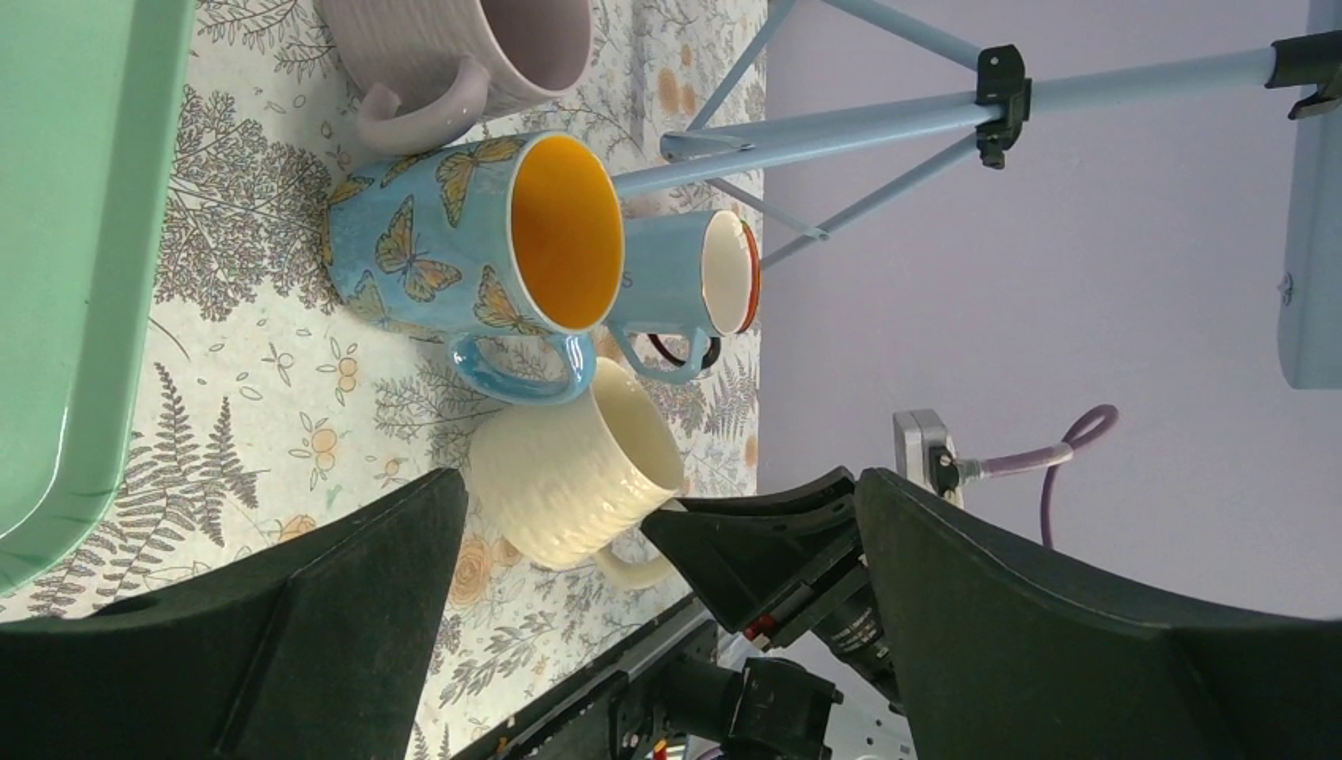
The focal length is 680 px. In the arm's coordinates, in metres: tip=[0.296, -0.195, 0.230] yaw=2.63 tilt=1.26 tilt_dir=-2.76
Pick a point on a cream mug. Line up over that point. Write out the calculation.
Cream mug: at (575, 466)
Where the gripper would land: (138, 427)
Gap right in the picture ≈ 0.157 m
Gap up in the picture ≈ -0.029 m
Picture right, in the arm's axes = (cos(yaw), sin(yaw)) = (cos(2.63), sin(2.63)) = (-0.872, 0.490)
Picture up, in the arm's axes = (-sin(yaw), cos(yaw)) = (-0.490, -0.872)
Move = gap right × picture right + gap up × picture up = 0.157 × (-0.872, 0.490) + (-0.029) × (-0.490, -0.872) = (-0.123, 0.102) m
Target = tip + move = (0.296, -0.195) + (-0.123, 0.102) = (0.173, -0.093) m
Distance to move = √((-0.123)² + 0.102²) = 0.160 m
Lined up to begin with (within 0.02 m)? 0.160 ≥ 0.02, so no
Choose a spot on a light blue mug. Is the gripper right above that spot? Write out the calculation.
Light blue mug: at (692, 257)
Where the gripper would land: (138, 427)
Gap right in the picture ≈ 0.248 m
Gap up in the picture ≈ 0.089 m
Picture right, in the arm's axes = (cos(yaw), sin(yaw)) = (cos(2.63), sin(2.63)) = (-0.872, 0.490)
Picture up, in the arm's axes = (-sin(yaw), cos(yaw)) = (-0.490, -0.872)
Move = gap right × picture right + gap up × picture up = 0.248 × (-0.872, 0.490) + 0.089 × (-0.490, -0.872) = (-0.260, 0.044) m
Target = tip + move = (0.296, -0.195) + (-0.260, 0.044) = (0.036, -0.151) m
Distance to move = √((-0.260)² + 0.044²) = 0.264 m
Lined up (within 0.02 m)? 0.264 ≥ 0.02, so no
